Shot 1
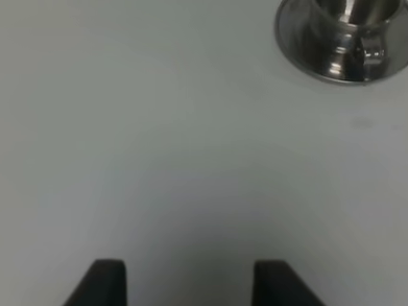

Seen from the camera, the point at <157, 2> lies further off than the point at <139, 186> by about 7.7 cm.
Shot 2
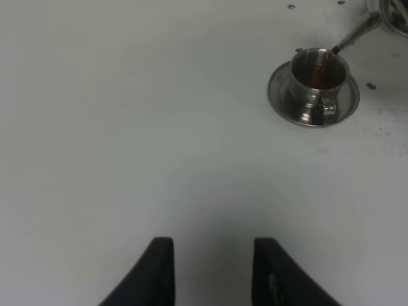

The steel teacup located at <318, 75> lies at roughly 43.0 cm from the camera.
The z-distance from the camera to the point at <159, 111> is 43.9 cm.
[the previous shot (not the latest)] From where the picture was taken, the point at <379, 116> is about 41.6 cm away.
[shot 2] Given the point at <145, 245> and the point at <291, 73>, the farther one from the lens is the point at <291, 73>.
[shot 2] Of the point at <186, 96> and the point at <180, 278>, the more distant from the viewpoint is the point at <186, 96>.
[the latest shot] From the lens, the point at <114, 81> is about 46.2 cm away.
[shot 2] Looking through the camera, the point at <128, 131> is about 42.4 cm away.
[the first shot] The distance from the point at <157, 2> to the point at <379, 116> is 17.8 cm.
